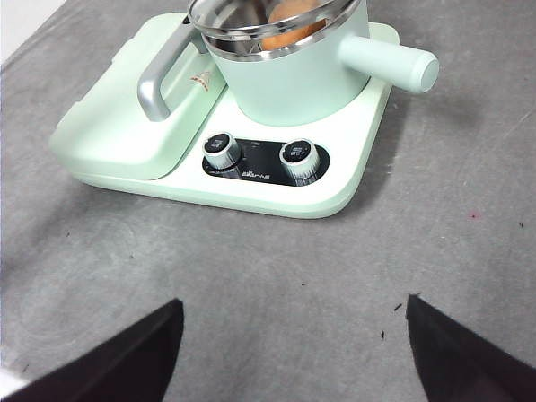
The axial distance from the jaws to the orange-brown potato at pixel (284, 39) is 0.254 metres.
The range from the camera to the lid at pixel (224, 20) is 0.387 metres.
To face the lid at pixel (224, 20) head-on, the hand should translate 0.066 metres left and 0.104 metres up.
